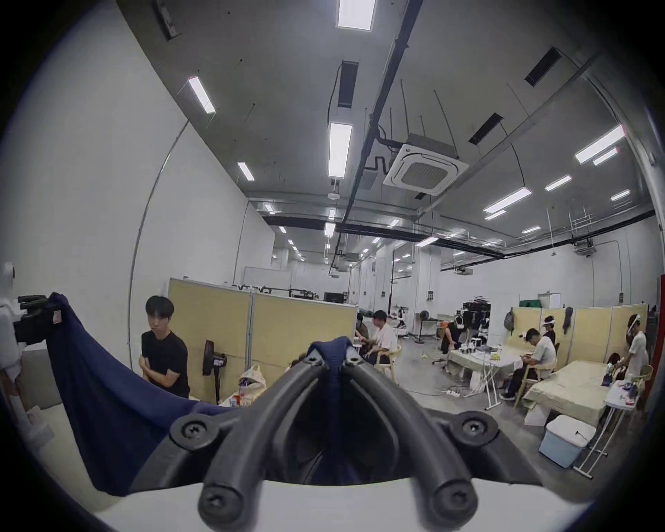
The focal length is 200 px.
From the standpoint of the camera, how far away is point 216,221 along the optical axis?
2592 millimetres

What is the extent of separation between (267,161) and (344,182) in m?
2.640

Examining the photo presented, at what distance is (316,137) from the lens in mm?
4401

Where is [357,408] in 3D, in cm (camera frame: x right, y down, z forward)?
(1.1, 6.1, 7.0)

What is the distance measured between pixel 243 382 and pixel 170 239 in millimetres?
1658

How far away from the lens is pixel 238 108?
11.021 ft

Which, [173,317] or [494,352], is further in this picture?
[494,352]

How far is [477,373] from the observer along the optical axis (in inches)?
95.58

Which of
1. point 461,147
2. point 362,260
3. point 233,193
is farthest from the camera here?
point 362,260

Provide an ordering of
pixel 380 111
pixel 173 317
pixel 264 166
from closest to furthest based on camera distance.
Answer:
1. pixel 173 317
2. pixel 380 111
3. pixel 264 166

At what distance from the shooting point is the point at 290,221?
21.045ft

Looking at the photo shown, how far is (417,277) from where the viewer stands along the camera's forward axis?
7.042 m

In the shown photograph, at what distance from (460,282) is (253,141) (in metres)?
8.870

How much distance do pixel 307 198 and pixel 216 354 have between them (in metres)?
6.546

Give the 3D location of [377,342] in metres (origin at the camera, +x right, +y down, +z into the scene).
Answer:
(0.719, 1.222, 2.961)

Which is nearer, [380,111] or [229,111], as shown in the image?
[380,111]

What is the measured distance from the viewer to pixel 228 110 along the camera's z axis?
3350 millimetres

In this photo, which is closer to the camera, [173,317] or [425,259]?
[173,317]

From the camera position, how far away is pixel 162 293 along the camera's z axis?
157.3 centimetres

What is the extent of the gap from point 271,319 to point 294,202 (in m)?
5.534

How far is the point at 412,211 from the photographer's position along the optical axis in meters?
7.193

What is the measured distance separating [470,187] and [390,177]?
4.113 metres

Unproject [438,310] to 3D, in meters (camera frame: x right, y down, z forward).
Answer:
(4.090, 1.718, 6.813)
